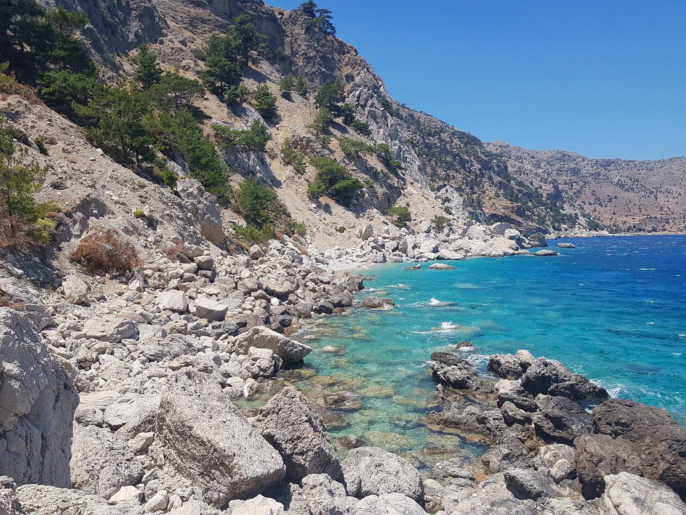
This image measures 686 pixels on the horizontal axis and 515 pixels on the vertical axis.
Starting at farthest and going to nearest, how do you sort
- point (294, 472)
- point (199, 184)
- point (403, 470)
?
point (199, 184) → point (403, 470) → point (294, 472)

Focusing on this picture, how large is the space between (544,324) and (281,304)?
16.8 metres

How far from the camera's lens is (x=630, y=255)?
77.3 metres

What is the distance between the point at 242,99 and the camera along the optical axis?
65562 mm

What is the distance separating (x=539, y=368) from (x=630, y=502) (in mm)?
6474

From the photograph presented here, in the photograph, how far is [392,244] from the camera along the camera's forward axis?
6066cm

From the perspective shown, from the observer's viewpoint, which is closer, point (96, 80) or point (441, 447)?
point (441, 447)

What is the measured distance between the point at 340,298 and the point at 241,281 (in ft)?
23.7

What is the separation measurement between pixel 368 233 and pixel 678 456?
49.9 meters

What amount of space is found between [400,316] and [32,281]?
1971cm

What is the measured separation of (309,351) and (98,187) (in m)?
14.9

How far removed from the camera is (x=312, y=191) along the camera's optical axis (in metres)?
60.6

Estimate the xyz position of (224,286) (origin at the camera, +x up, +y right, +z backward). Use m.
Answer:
(-1.64, -6.60, -22.45)

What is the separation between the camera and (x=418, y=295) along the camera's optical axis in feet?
111

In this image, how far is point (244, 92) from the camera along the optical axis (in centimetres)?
6384

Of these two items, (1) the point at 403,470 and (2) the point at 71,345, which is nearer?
(1) the point at 403,470

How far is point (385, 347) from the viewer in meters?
20.2

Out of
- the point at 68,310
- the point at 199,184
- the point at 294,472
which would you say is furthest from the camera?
the point at 199,184

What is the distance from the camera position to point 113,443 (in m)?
6.42

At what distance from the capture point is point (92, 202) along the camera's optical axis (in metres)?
20.0

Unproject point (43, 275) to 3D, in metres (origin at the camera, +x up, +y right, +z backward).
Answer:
(-0.65, -10.70, -14.39)

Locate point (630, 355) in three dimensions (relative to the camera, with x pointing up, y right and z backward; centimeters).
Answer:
(-484, 1418, -1992)

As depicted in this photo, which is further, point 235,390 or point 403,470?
point 235,390
